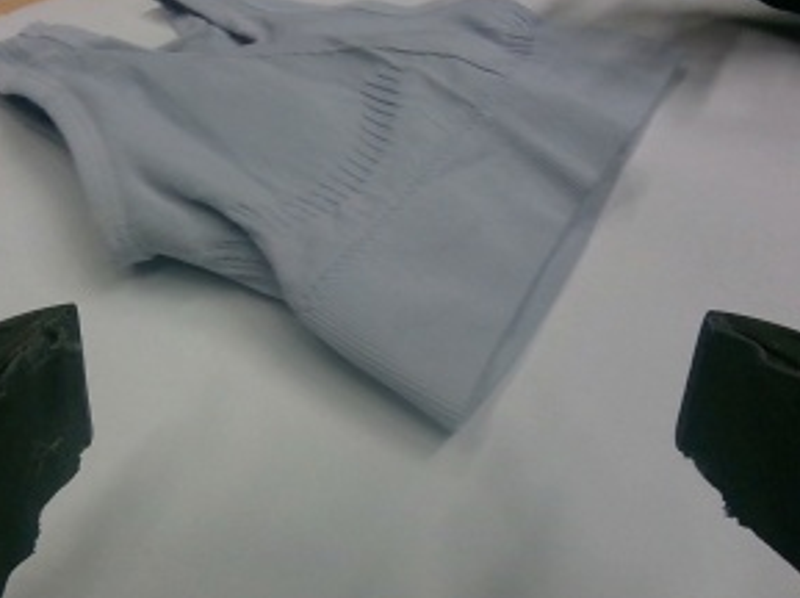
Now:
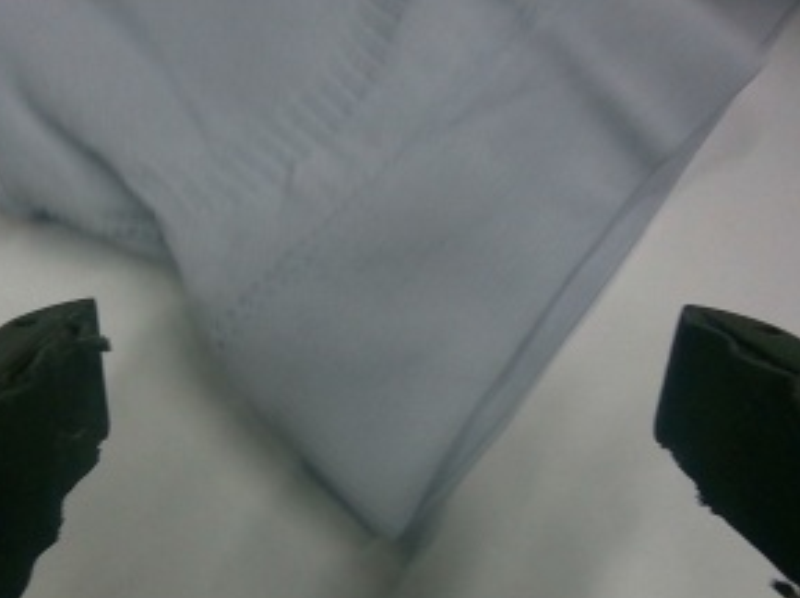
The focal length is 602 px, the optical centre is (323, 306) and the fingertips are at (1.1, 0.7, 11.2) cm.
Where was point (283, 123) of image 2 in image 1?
[326, 180]
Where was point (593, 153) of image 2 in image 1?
[539, 190]
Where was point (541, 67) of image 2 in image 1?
[492, 140]
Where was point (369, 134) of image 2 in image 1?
[386, 183]
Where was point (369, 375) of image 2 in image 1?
[416, 323]
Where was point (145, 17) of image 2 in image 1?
[219, 130]
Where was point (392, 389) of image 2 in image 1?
[434, 331]
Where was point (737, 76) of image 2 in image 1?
[622, 135]
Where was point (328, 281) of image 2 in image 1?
[376, 266]
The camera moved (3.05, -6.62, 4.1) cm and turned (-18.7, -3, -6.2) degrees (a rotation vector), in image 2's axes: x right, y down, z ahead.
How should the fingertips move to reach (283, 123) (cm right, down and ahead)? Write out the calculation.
In image 1: (326, 180)
Lens distortion: small
With the camera's turn undone = (326, 180) rotated by (18.7, 3, 6.2) degrees = (388, -46)
Parallax in y = -46 - 123 = -169 px
Pixels from centre = -46 - 306 = -352 px
Depth = (focal length * move down - pixels from centre * move ahead) / parallax = (602 * (-6.62) - (-352) * 4.1) / (-169) = (-3985.24 - (-1443.2)) / (-169) = -2542.04 / (-169) = 15.0 cm
Right of the camera = (x - centre x) * depth / focal length = (283 - 323) * 15.0 / 602 = -1.0 cm
Down from the camera = (y - centre y) * depth / focal length = (123 - 306) * 15.0 / 602 = -4.6 cm
Offset = (right, down, depth) - fingertips = (-1.0, -4.6, 15.0) - (1.1, 0.7, 11.2) = (-2.1, -5.3, 3.8) cm
Would closing now pinch that exact spot? no
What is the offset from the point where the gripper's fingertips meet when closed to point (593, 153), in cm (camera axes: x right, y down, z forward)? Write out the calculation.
In image 1: (539, 190)
Lens distortion: small
With the camera's turn undone = (539, 190) rotated by (18.7, 3, 6.2) degrees = (630, -10)
Parallax in y = -10 - 153 = -163 px
Pixels from centre = -10 - 306 = -316 px
Depth = (focal length * move down - pixels from centre * move ahead) / parallax = (602 * (-6.62) - (-316) * 4.1) / (-163) = (-3985.24 - (-1295.6)) / (-163) = -2689.64 / (-163) = 16.5 cm
Right of the camera = (x - centre x) * depth / focal length = (593 - 323) * 16.5 / 602 = 7.4 cm
Down from the camera = (y - centre y) * depth / focal length = (153 - 306) * 16.5 / 602 = -4.2 cm
Offset = (right, down, depth) - fingertips = (7.4, -4.2, 16.5) - (1.1, 0.7, 11.2) = (6.3, -4.9, 5.3) cm
Would closing now pinch that exact spot? no
